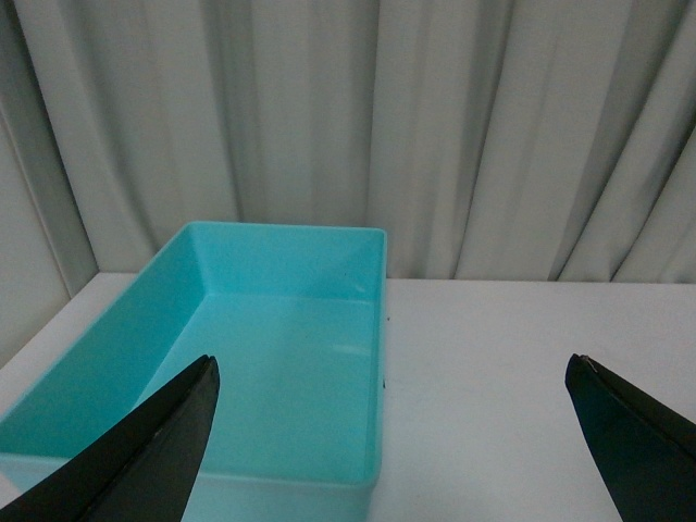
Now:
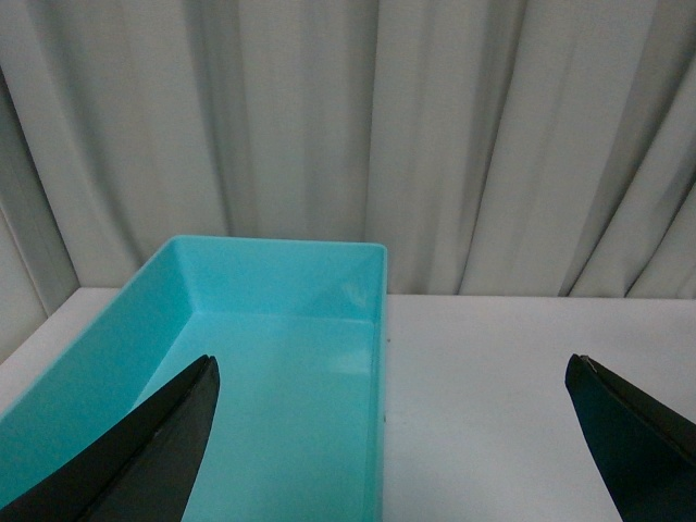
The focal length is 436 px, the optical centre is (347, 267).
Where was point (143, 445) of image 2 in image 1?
on the gripper
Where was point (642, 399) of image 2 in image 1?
on the gripper
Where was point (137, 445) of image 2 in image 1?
on the gripper
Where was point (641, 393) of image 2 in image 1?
on the gripper
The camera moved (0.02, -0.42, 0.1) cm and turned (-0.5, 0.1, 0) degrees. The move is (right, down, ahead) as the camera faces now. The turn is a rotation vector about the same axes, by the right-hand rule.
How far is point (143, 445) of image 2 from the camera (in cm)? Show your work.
Match in image 1: it moves with the camera, so can't triangulate
Depth ≈ 7.0 cm
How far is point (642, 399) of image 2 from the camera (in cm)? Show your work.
Match in image 1: it moves with the camera, so can't triangulate
Depth ≈ 8.3 cm
